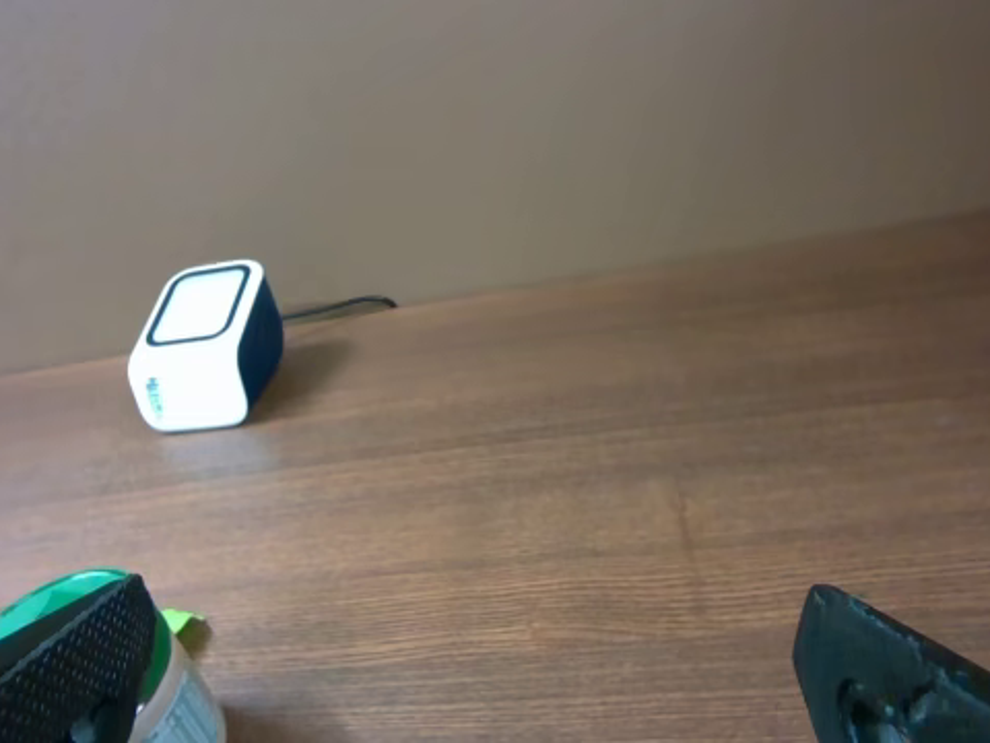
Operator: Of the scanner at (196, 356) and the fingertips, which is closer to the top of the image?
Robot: the scanner at (196, 356)
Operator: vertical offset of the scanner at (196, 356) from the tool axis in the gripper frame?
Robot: down: 120 mm
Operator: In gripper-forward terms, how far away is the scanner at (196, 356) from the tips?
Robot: 368 mm
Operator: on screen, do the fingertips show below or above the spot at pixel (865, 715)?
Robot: above
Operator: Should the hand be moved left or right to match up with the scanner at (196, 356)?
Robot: left
